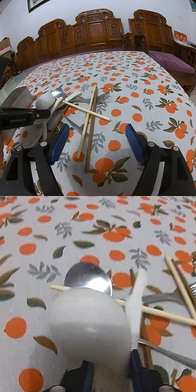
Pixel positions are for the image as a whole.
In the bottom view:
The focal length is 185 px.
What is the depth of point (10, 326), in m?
0.147
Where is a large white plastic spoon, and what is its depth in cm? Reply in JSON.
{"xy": [90, 324], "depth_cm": 11.2}
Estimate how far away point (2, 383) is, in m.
0.121
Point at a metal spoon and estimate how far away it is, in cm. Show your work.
Location: (88, 279)
Edges: (67, 272), (111, 281)
Apparent span = √((111 − 67)² + (281 − 272)²) = 45 px
Actual span ≈ 3.9 cm
Distance = focal length × actual span / apparent span = 185 × 3.9 / 45 = 16.0 cm
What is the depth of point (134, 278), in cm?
19.7
